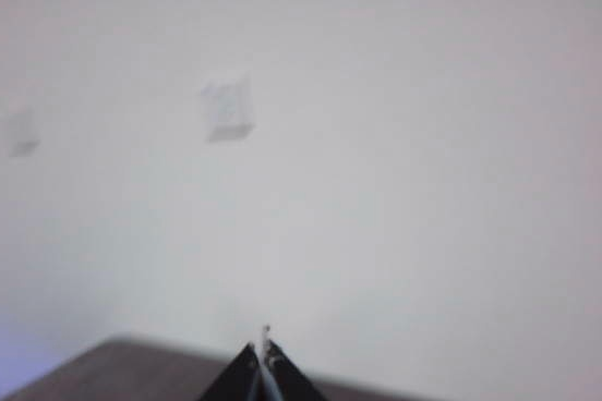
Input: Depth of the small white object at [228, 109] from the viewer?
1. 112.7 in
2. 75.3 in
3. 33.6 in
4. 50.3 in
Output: 3.
